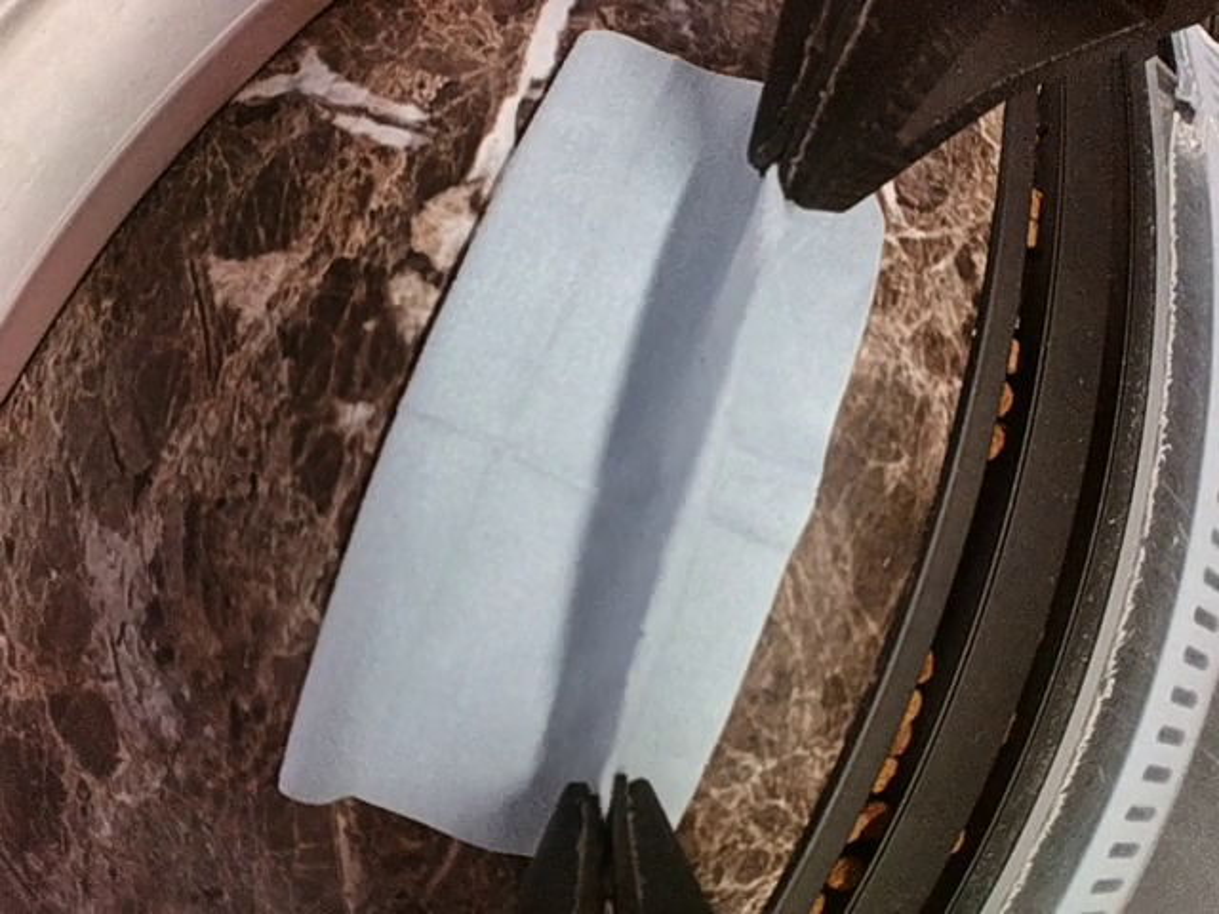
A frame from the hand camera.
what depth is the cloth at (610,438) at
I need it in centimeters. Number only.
10.1
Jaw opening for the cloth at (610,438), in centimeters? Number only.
6.7
